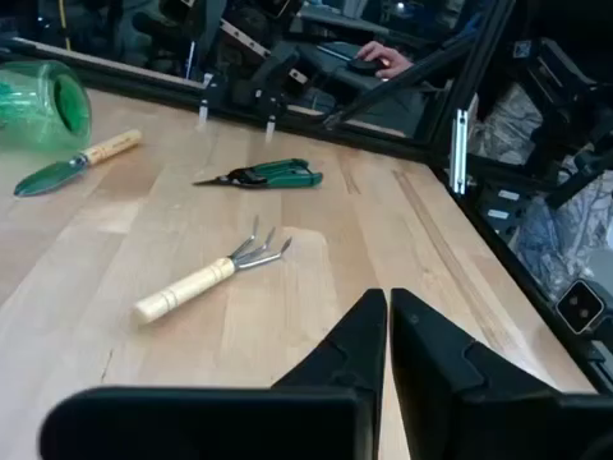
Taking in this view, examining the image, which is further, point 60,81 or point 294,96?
point 294,96

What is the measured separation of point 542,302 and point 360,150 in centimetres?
41.1

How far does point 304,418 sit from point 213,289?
0.320m

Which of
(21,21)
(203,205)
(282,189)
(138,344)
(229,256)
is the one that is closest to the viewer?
(138,344)

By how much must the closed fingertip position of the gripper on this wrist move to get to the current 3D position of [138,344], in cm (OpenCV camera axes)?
(-13.1, 5.6, 17.6)

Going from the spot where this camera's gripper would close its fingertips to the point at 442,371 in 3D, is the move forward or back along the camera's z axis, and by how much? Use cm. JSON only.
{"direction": "back", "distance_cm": 4.6}

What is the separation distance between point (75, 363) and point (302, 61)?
1.330 feet

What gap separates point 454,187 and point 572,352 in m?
0.358

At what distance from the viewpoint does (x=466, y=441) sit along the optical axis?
0.175 ft

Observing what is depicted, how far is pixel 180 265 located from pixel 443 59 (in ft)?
1.782

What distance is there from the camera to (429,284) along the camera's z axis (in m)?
0.427

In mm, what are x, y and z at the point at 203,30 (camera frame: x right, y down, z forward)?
(-116, -229, 485)

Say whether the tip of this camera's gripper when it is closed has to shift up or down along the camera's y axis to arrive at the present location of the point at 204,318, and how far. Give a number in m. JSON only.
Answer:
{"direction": "down", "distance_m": 0.046}

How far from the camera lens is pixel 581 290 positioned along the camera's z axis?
1.338ft

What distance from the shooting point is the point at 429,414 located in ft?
0.226

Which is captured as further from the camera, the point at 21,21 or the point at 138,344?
the point at 21,21

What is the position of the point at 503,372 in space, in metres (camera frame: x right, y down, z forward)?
(0.030, 0.022, 0.060)

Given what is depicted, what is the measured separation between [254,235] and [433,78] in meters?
0.480

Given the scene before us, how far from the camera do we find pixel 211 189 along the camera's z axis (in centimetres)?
48.3

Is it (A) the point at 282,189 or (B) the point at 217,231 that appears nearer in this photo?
(B) the point at 217,231

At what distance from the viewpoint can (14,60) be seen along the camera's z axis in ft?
2.094

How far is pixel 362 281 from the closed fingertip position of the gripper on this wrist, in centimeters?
29.6

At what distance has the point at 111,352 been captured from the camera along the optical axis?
27.4 cm

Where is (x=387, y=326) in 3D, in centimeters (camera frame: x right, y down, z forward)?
(1.7, 2.0, 8.5)

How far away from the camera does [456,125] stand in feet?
2.336

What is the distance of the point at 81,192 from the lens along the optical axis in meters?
0.418

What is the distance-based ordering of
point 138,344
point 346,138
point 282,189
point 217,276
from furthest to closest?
point 346,138, point 282,189, point 217,276, point 138,344
